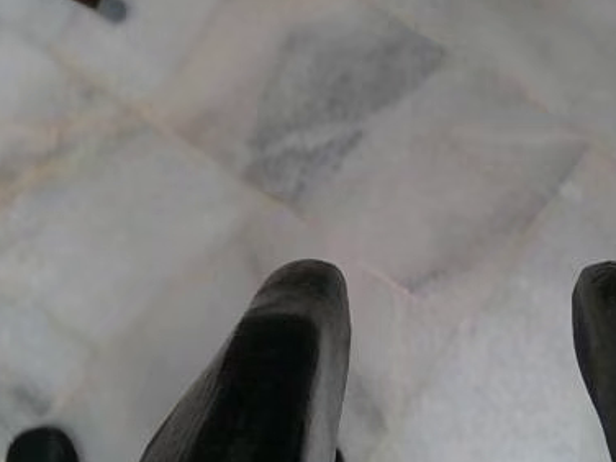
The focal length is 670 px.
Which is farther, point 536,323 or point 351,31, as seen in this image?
point 351,31

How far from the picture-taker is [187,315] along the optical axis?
69.0 cm

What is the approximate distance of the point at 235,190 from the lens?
717 millimetres

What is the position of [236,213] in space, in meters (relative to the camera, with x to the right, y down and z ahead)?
(-0.074, -0.018, 0.710)

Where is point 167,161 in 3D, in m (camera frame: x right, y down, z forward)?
(-0.151, -0.075, 0.735)

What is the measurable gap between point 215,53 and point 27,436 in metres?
0.449

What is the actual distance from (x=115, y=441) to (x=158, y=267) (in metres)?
0.177

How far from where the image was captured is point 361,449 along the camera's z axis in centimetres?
63.5

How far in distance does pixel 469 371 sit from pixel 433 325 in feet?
0.186

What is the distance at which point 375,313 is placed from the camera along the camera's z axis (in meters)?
0.664

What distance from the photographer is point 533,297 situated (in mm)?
646

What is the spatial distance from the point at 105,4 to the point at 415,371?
21.38 inches

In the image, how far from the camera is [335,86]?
2.406 feet

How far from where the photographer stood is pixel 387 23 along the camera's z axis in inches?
29.37

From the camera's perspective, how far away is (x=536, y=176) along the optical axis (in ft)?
2.217

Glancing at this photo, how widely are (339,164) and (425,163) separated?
9.1 cm

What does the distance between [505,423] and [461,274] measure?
0.151 meters

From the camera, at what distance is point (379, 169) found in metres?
0.701

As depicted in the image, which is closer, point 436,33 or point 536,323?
point 536,323

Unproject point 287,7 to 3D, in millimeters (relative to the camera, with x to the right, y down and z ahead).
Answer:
(-23, -258, 770)

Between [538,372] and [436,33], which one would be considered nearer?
[538,372]
